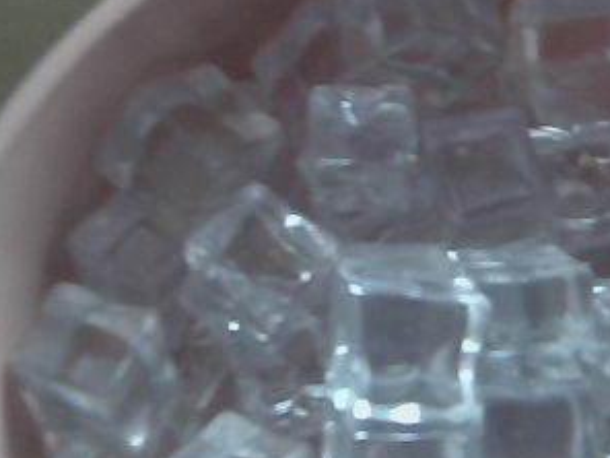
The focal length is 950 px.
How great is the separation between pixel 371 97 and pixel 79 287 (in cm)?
6.5

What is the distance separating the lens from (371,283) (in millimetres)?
178

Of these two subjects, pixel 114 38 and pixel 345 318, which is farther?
pixel 345 318

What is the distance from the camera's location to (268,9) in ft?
0.54

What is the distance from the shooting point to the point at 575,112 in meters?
0.18

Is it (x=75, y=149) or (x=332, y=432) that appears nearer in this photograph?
(x=75, y=149)

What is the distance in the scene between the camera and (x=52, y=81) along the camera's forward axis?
13.4 centimetres

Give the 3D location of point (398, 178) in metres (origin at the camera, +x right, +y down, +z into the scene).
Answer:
(0.018, -0.009, 0.178)

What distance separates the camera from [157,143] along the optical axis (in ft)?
0.57

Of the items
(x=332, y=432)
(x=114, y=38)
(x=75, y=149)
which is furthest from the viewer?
(x=332, y=432)

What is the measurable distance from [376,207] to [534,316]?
0.121 ft

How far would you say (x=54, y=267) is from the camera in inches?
7.08

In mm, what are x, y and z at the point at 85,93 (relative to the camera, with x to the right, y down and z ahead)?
(-34, -21, 147)

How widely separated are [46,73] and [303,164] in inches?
2.25

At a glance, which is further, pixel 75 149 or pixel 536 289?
pixel 536 289

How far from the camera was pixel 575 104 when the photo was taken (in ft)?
0.61

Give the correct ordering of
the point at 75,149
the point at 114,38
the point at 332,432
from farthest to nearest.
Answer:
the point at 332,432 → the point at 75,149 → the point at 114,38

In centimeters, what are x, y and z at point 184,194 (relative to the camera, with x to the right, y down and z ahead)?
(-2.2, -0.6, 17.8)

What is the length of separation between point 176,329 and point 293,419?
1.10 inches

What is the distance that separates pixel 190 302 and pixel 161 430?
25mm

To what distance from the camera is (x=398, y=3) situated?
0.558 feet

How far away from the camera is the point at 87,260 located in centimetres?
18.1
